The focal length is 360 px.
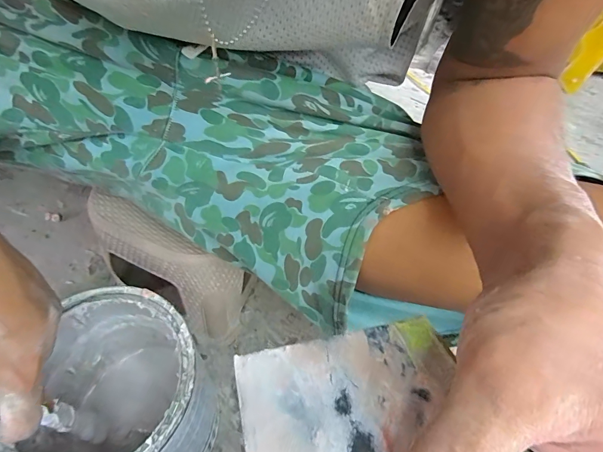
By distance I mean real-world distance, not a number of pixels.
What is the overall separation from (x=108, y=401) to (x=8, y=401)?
0.244 meters

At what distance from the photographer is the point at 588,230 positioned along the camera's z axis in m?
0.158

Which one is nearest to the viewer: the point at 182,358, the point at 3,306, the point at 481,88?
the point at 3,306

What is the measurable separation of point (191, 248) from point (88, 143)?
5.89 inches

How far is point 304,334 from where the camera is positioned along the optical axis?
54.2cm

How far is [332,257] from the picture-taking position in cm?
31.4

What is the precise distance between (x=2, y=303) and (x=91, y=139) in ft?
0.650

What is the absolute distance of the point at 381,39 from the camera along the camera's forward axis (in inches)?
8.92

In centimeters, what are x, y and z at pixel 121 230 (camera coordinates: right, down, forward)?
(-21.8, 0.5, 41.6)

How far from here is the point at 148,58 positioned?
29.0cm

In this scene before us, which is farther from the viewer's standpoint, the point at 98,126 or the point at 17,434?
the point at 98,126

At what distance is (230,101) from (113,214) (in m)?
0.227

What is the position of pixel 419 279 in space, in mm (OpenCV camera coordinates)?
(96, 45, 304)

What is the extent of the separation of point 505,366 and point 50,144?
0.402 metres

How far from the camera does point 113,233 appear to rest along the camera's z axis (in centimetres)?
41.3

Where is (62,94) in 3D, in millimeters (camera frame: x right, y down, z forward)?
(-210, -116, 300)

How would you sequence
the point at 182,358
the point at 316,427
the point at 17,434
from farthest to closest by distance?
the point at 182,358, the point at 17,434, the point at 316,427

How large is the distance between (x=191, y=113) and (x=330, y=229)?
159 mm

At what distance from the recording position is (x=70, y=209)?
64.2cm

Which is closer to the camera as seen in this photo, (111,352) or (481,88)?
(481,88)

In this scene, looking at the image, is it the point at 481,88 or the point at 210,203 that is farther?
the point at 210,203

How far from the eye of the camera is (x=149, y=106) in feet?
1.009

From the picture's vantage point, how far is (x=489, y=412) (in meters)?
0.107
